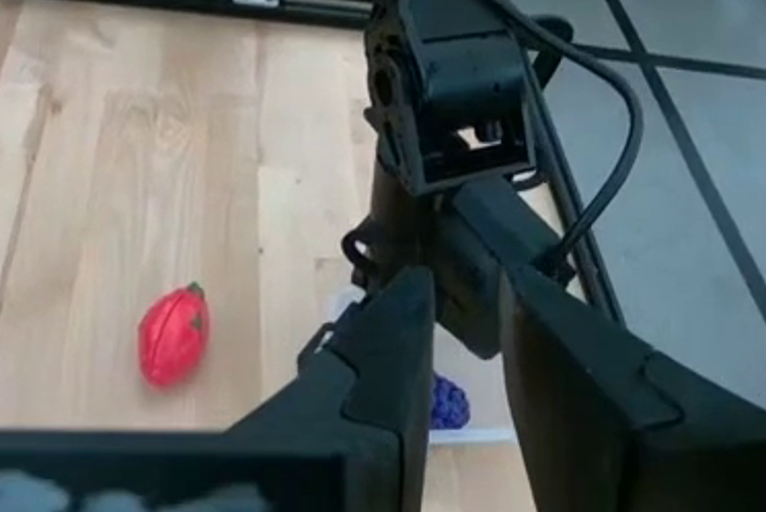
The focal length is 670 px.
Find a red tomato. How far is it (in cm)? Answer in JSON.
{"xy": [175, 325], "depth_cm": 46.6}
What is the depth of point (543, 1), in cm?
257.6
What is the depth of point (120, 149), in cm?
59.4
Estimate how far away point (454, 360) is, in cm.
55.2
